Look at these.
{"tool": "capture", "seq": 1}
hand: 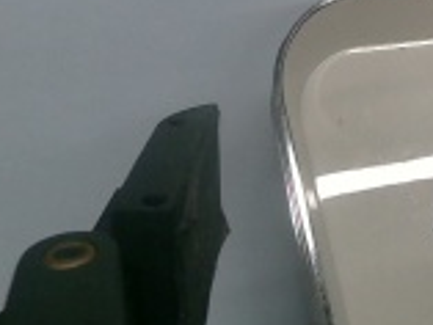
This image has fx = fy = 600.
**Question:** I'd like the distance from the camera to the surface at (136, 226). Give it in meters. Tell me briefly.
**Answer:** Maybe 0.076 metres.

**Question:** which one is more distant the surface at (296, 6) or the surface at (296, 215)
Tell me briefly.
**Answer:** The surface at (296, 6) is further away.

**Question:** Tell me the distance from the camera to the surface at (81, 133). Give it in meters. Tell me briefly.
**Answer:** Somewhere near 0.176 metres.

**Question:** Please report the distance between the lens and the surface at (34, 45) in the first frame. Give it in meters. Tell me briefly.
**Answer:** About 0.186 metres.

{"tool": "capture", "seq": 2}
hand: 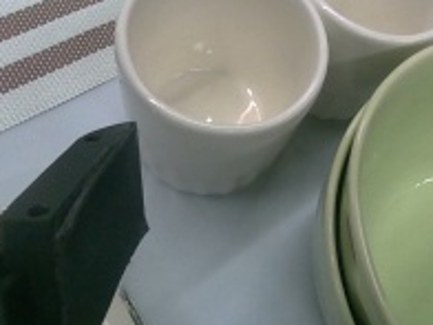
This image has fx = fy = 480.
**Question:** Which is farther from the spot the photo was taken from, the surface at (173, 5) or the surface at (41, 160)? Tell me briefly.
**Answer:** Looks like the surface at (41, 160).

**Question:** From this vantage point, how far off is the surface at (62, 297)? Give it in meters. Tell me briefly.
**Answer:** The depth is 0.071 metres.

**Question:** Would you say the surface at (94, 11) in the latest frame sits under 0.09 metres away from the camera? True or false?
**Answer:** False

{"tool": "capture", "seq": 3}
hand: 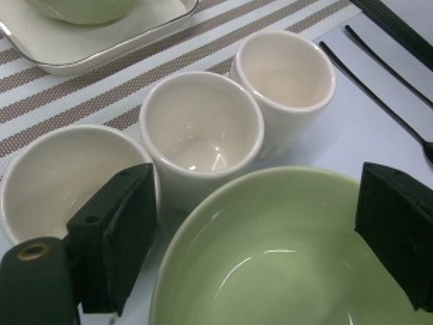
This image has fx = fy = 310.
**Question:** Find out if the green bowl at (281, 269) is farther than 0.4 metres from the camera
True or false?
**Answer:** False

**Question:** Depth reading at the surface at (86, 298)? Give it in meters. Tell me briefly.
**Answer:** It's 0.070 metres away.

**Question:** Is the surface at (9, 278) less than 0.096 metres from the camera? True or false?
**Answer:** True

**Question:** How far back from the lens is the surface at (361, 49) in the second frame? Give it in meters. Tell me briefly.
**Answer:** Depth: 0.151 metres.

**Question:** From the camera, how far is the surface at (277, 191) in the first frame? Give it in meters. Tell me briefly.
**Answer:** I'd say 0.170 metres.

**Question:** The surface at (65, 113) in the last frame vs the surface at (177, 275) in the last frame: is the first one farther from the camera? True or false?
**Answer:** True

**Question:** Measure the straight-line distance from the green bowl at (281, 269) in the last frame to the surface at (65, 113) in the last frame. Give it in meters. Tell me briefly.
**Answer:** approx 0.176 metres

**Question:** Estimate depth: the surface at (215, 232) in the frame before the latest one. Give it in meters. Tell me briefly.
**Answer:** It's about 0.186 metres away.

